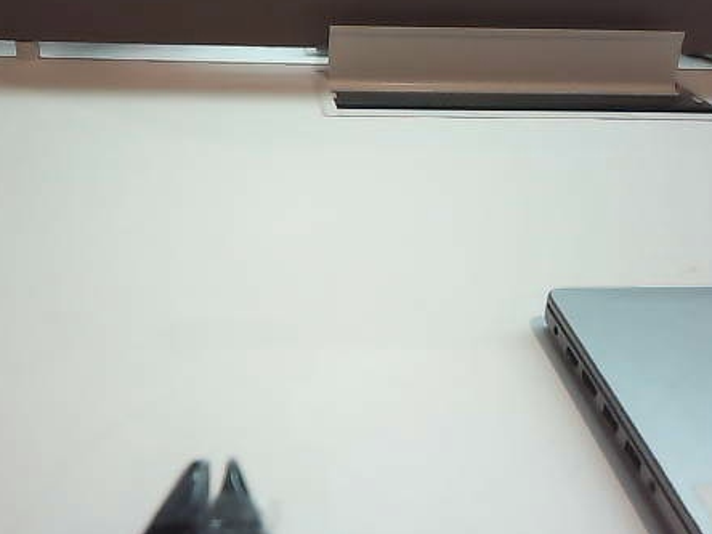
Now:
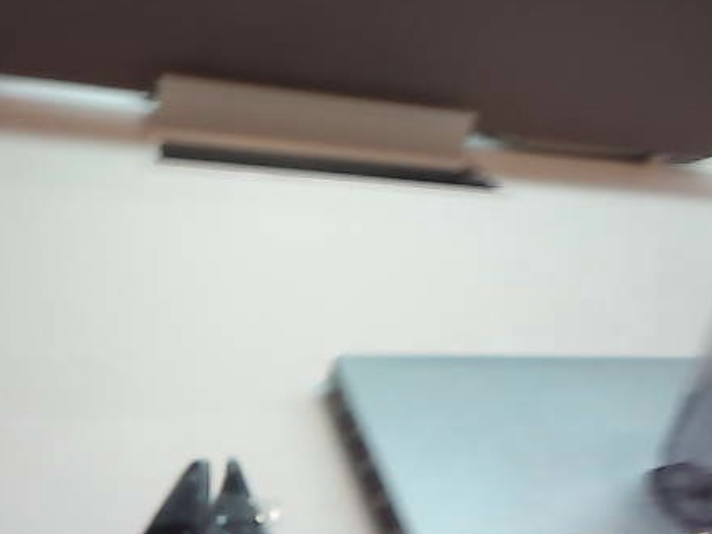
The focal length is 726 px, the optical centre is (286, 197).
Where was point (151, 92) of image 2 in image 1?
[320, 45]
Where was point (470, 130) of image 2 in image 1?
[676, 53]
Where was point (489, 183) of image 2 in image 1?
[706, 108]
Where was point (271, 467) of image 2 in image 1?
[487, 404]
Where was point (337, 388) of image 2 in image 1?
[554, 323]
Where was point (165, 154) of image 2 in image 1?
[339, 106]
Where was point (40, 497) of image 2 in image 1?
[254, 427]
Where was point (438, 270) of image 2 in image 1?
[654, 201]
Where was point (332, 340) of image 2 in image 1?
[539, 277]
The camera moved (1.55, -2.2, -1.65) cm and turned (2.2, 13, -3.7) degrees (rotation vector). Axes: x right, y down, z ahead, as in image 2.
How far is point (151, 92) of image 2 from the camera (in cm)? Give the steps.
Same point in image 1: (320, 45)
Lens distortion: small
With the camera's turn undone = (320, 45) rotated by (-2.2, -13, 3.7) degrees = (163, 69)
Disparity in y = 69 - 92 = -23 px
Pixels from centre = 69 - 197 = -128 px
Depth = (focal length * move down - pixels from centre * move ahead) / disparity = (726 * (-2.2) - (-128) * (-1.65)) / (-23) = (-1597.2 - 211.2) / (-23) = -1808.4 / (-23) = 78.6 cm
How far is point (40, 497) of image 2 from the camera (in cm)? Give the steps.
Same point in image 1: (254, 427)
Lens distortion: small
With the camera's turn undone = (254, 427) rotated by (-2.2, -13, 3.7) degrees = (66, 460)
Disparity in y = 460 - 497 = -37 px
Pixels from centre = 460 - 197 = 263 px
Depth = (focal length * move down - pixels from centre * move ahead) / disparity = (726 * (-2.2) - 263 * (-1.65)) / (-37) = (-1597.2 - (-433.95)) / (-37) = -1163.25 / (-37) = 31.4 cm
